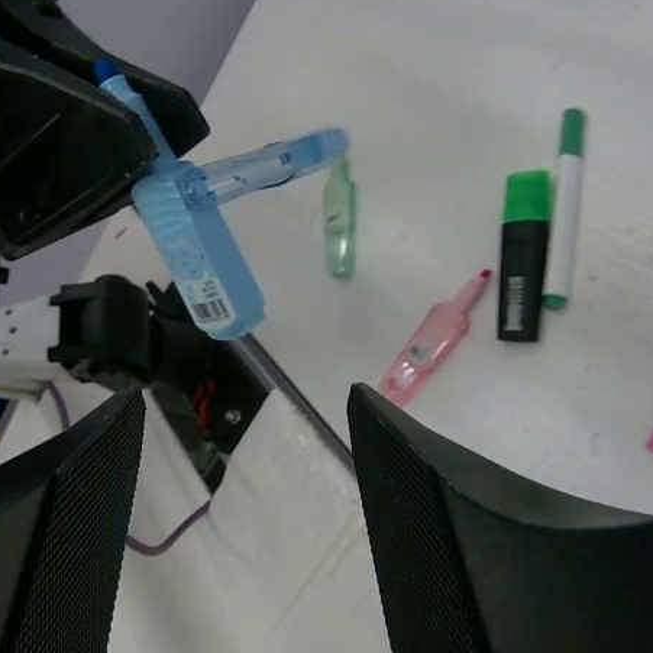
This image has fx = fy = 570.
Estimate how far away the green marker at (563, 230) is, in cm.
35.2
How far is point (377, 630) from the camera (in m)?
0.36
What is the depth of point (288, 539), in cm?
43.4
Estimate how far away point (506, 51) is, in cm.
39.1
